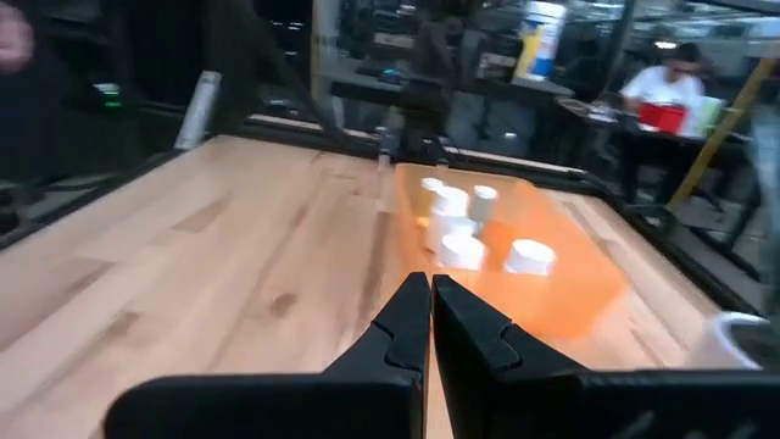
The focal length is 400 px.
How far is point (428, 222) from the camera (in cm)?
46.3
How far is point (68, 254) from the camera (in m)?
0.352
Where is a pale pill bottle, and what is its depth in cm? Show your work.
Location: (531, 257)
Endpoints: (510, 256), (556, 258)
Apparent size = √((556 - 510)² + (258 - 256)²) = 46 px
Actual size ≈ 3.9 cm
Depth = focal length × actual size / apparent size = 400 × 3.9 / 46 = 33.9 cm
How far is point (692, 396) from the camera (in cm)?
3.5
